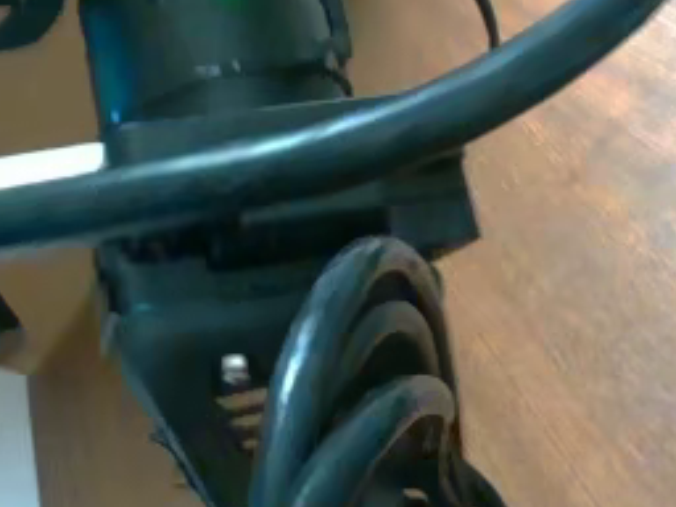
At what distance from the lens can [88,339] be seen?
940 mm

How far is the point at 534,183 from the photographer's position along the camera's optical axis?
552 millimetres

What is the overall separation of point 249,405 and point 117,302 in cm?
3.3

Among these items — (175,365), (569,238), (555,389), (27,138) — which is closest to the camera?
(175,365)

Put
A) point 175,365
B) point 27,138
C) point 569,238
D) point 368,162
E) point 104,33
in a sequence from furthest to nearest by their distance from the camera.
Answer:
point 27,138 > point 569,238 > point 104,33 > point 175,365 > point 368,162

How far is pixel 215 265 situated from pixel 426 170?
0.044 meters

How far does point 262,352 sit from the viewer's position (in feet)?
0.544

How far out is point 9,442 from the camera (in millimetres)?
918

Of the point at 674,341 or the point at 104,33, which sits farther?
the point at 674,341

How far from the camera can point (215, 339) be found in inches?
6.38

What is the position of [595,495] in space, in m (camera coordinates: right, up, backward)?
(0.130, -0.123, -0.443)

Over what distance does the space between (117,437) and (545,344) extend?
47.5 cm

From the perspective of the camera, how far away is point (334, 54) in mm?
192

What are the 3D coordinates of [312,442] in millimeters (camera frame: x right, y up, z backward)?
(-3, -19, -87)

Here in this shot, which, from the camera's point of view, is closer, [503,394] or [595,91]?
[503,394]

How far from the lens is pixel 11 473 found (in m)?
0.886

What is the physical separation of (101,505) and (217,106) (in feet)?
2.299

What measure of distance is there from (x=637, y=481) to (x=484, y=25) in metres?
0.357

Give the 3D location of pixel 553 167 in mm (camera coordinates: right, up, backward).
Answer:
(134, 54, -546)

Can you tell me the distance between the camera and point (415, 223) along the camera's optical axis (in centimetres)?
15.8

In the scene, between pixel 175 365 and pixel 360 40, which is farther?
pixel 360 40

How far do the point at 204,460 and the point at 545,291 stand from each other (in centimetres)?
38.0

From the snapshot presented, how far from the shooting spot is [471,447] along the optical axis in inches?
20.03
